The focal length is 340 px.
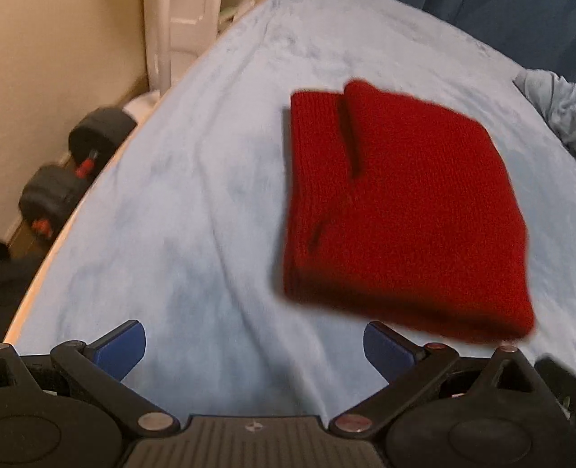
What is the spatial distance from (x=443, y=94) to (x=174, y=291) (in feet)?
2.000

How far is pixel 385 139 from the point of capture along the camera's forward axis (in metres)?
0.295

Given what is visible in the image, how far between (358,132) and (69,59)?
0.743 m

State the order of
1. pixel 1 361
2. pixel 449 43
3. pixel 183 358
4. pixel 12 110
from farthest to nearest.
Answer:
pixel 449 43, pixel 12 110, pixel 183 358, pixel 1 361

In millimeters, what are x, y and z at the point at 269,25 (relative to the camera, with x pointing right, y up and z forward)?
(-27, 403, 566)

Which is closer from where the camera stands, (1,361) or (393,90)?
(1,361)

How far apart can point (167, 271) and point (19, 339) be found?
0.135m

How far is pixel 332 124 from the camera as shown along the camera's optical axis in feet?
1.102

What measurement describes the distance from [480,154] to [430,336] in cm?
21.0

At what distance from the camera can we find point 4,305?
1.002ft

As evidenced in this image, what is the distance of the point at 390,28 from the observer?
769 mm

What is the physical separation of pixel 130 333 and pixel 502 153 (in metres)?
0.627

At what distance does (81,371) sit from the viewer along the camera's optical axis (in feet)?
0.230

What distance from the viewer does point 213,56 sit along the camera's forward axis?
0.468 m

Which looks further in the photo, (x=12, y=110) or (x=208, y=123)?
(x=12, y=110)

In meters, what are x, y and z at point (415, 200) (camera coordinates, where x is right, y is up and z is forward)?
(0.102, 0.027, 0.258)

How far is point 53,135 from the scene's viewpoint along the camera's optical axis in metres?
0.665

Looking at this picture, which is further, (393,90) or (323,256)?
(393,90)

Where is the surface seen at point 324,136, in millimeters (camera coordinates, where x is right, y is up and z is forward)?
(37, 95, 323)

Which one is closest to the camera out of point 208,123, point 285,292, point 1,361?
point 1,361

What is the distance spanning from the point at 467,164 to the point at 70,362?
35.6cm

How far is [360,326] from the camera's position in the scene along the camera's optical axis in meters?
0.254

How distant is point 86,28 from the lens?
62.1cm
